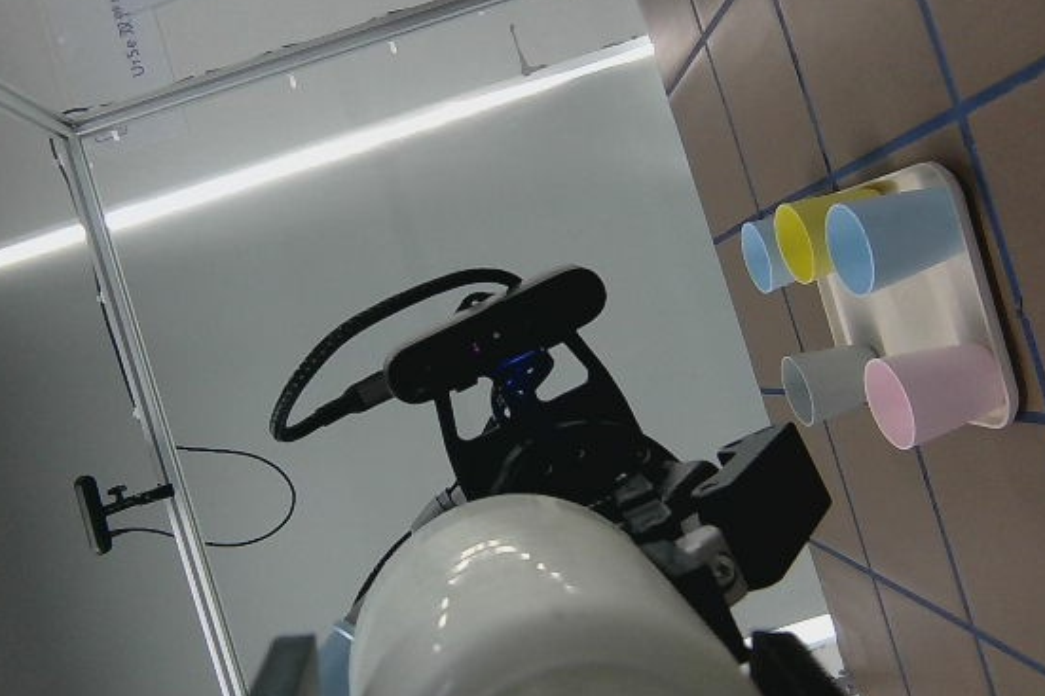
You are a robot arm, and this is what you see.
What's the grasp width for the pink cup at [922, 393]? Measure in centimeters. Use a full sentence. The true width of the pink cup at [922, 393] is 6.4 cm.
